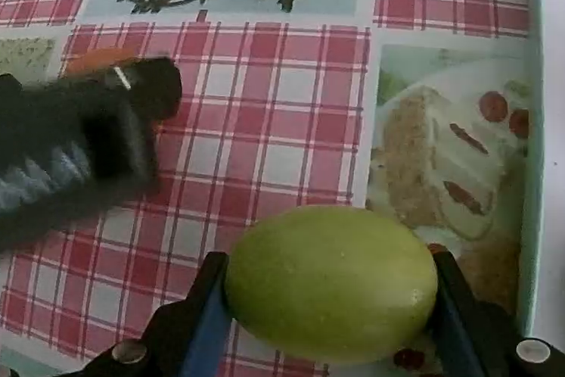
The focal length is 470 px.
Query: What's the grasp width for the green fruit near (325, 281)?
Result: 4.7 cm
